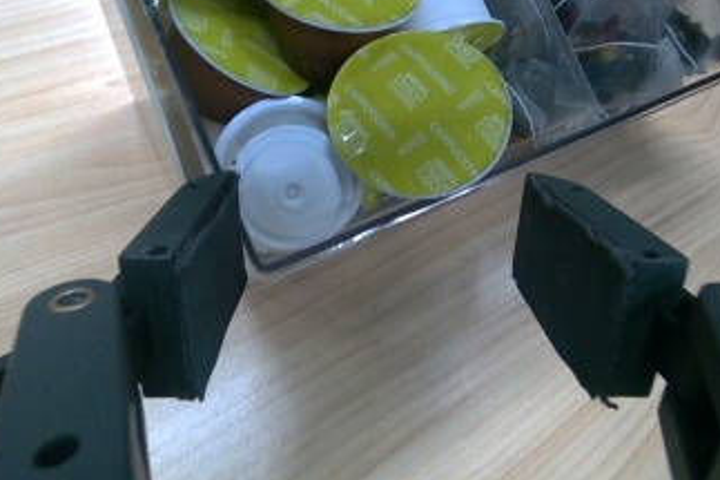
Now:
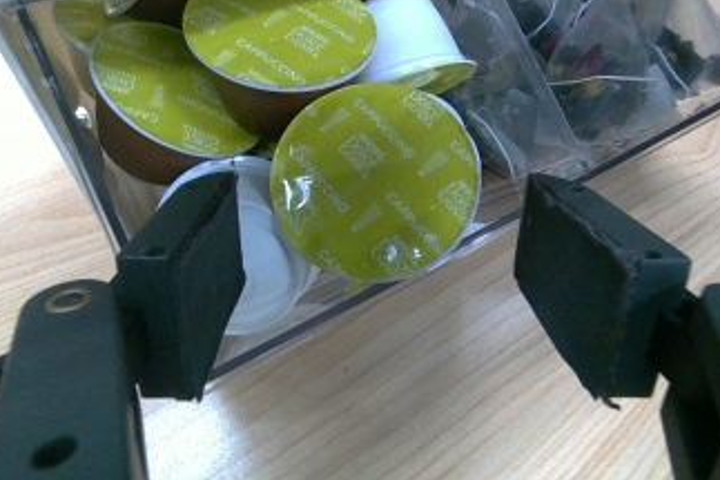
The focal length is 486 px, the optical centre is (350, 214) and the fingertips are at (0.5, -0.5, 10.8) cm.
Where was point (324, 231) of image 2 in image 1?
[374, 153]
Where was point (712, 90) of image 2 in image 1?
[718, 67]
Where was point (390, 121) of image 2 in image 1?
[434, 63]
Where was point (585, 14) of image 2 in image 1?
out of view
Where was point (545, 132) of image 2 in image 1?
[563, 95]
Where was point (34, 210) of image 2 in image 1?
[86, 159]
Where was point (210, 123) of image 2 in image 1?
[270, 65]
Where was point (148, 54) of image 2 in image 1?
[215, 3]
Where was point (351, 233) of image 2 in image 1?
[398, 155]
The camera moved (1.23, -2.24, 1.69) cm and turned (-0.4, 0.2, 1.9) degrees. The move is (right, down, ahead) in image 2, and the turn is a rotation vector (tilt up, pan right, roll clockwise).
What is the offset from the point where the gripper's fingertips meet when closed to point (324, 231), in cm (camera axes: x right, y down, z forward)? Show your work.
Same point in image 1: (374, 153)
Lens distortion: small
Corrected for the turn = (374, 153) rotated by (0.4, -0.2, -1.9) degrees = (370, 149)
Shift in y = 149 - 231 = -82 px
Pixels from centre = 149 - 214 = -65 px
Depth = (focal length * move down - pixels from centre * move ahead) / shift = (486 * (-2.24) - (-65) * 1.69) / (-82) = (-1088.64 - (-109.85)) / (-82) = -978.79 / (-82) = 11.9 cm
Right of the camera = (x - centre x) * depth / focal length = (324 - 350) * 11.9 / 486 = -0.6 cm
Down from the camera = (y - centre y) * depth / focal length = (231 - 214) * 11.9 / 486 = 0.4 cm
From the fingertips = (right, down, depth) - fingertips = (-0.6, 0.4, 11.9) - (0.5, -0.5, 10.8) = (-1.1, 0.9, 1.1) cm
Is that point where the fingertips would close? maybe
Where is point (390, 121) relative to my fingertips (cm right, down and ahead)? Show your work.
Same point in image 1: (434, 63)
Lens distortion: small
Corrected for the turn = (434, 63) rotated by (0.4, -0.2, -1.9) degrees = (427, 57)
Shift in y = 57 - 121 = -64 px
Pixels from centre = 57 - 214 = -157 px
Depth = (focal length * move down - pixels from centre * move ahead) / shift = (486 * (-2.24) - (-157) * 1.69) / (-64) = (-1088.64 - (-265.33)) / (-64) = -823.31 / (-64) = 12.9 cm
Right of the camera = (x - centre x) * depth / focal length = (390 - 350) * 12.9 / 486 = 1.1 cm
Down from the camera = (y - centre y) * depth / focal length = (121 - 214) * 12.9 / 486 = -2.5 cm
From the fingertips = (right, down, depth) - fingertips = (1.1, -2.5, 12.9) - (0.5, -0.5, 10.8) = (0.6, -2.0, 2.1) cm
Is that point where the fingertips would close? no
